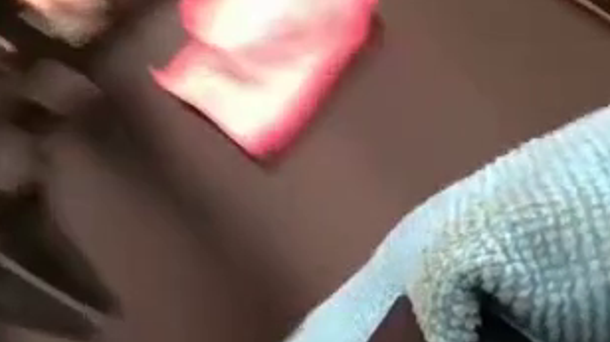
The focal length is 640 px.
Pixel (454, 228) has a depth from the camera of 9.1cm.
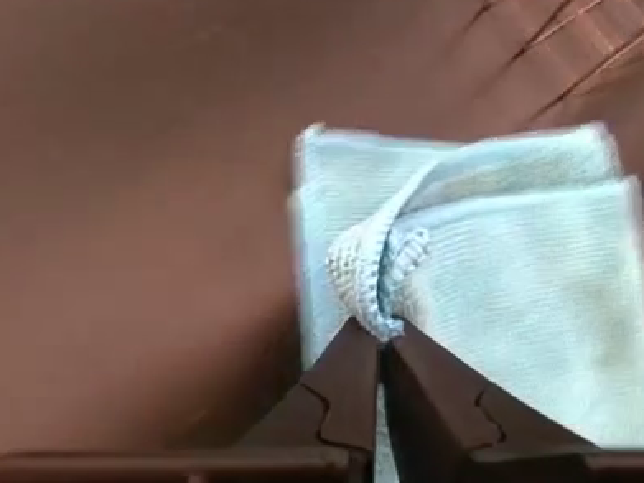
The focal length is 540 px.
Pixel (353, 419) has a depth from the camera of 6.4cm.
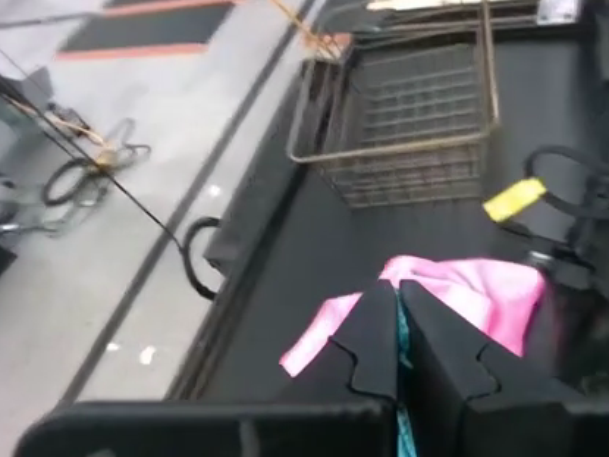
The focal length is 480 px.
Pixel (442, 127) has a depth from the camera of 63.0cm.
